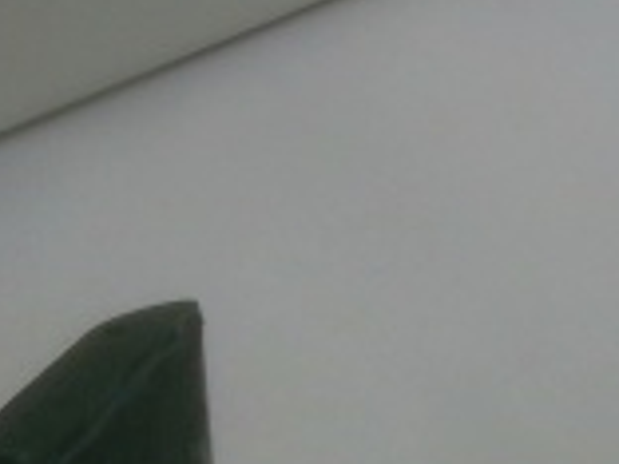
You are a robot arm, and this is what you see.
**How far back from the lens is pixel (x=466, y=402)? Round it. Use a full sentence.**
The image puts pixel (x=466, y=402) at a depth of 22cm.

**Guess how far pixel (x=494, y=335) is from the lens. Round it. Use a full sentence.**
The depth of pixel (x=494, y=335) is 23cm.

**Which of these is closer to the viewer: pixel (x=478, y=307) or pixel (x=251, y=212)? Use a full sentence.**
Of the two, pixel (x=478, y=307) and pixel (x=251, y=212), the one nearest the camera is pixel (x=478, y=307).

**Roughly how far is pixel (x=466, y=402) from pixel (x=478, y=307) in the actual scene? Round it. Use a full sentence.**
The distance separating pixel (x=466, y=402) and pixel (x=478, y=307) is roughly 3cm.

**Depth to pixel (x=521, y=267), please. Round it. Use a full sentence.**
In camera coordinates, pixel (x=521, y=267) has a depth of 25cm.

